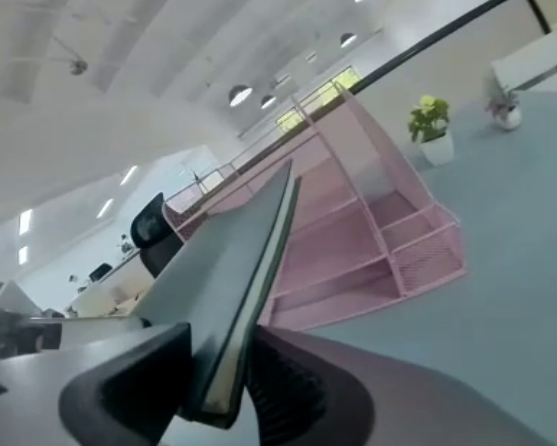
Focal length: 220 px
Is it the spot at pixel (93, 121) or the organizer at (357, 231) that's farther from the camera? The spot at pixel (93, 121).
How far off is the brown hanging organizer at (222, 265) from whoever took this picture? I don't see a brown hanging organizer.
